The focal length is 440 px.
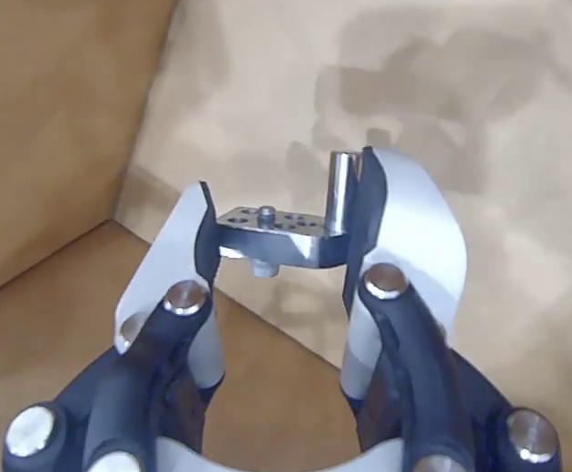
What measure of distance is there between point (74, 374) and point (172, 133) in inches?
4.60

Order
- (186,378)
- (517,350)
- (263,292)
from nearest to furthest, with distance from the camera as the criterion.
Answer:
(186,378) < (517,350) < (263,292)

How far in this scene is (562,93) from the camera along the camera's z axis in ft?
0.470

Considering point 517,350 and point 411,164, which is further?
point 517,350

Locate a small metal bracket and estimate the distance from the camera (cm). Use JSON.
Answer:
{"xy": [268, 224], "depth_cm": 11.7}

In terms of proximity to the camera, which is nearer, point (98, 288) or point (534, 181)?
point (534, 181)

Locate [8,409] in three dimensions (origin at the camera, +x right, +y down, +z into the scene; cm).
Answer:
(-10.6, 6.6, 17.0)

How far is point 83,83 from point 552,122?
17.9 cm

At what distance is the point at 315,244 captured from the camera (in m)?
0.113

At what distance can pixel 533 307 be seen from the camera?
0.614ft

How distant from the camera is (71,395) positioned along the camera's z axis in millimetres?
80

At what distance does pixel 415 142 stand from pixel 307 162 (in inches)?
1.93

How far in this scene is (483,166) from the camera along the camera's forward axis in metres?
0.166

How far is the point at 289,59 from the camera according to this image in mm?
173

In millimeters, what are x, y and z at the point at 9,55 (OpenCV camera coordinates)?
(-86, -55, 127)

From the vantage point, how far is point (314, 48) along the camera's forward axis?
167mm

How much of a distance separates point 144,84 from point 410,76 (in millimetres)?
123

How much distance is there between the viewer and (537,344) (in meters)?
0.195
